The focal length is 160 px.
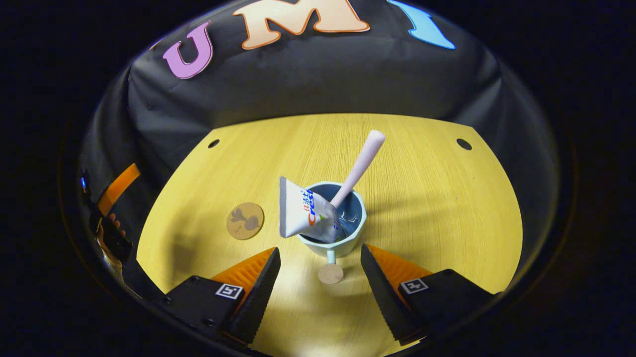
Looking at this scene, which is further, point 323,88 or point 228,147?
point 228,147

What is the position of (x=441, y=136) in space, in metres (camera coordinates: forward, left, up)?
(0.351, -0.367, 0.159)

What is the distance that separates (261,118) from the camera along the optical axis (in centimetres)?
50.9

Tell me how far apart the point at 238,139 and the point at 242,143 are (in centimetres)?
5.0

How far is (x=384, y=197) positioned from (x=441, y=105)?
17.68 inches

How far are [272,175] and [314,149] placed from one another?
0.412 ft

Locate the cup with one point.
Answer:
(355, 223)

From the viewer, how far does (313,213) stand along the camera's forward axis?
4.30 inches

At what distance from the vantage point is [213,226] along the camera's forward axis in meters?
0.269

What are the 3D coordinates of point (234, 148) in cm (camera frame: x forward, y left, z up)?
(44.9, 26.8, 12.5)

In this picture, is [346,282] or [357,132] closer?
[346,282]

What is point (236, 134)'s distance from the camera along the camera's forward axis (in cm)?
51.3

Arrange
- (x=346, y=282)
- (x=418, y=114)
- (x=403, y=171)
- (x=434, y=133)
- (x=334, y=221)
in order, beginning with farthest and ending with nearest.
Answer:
(x=418, y=114) > (x=434, y=133) > (x=403, y=171) > (x=346, y=282) > (x=334, y=221)

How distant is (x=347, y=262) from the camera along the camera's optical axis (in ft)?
0.663

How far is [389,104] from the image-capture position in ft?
1.330

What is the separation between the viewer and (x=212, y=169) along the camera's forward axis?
396 millimetres

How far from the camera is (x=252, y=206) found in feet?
0.950

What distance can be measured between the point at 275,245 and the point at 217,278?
0.167m
